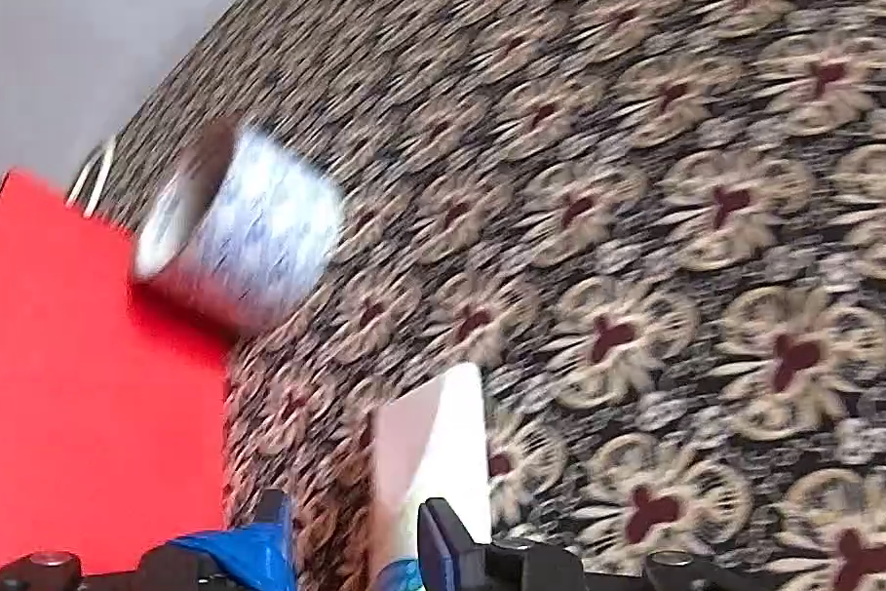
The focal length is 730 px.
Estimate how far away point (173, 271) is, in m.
0.274
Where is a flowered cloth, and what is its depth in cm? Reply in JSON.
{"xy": [719, 98], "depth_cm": 18.3}
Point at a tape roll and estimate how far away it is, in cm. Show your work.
Position in the image: (243, 225)
Edges: (198, 312), (285, 149)
Apparent size = sqrt((285 - 198)^2 + (312 - 149)^2) = 185 px
Real size: about 7.3 cm
Depth = focal length * real size / apparent size = 730 * 7.3 / 185 = 28.8 cm
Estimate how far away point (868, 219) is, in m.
0.137
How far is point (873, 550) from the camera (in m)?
0.111
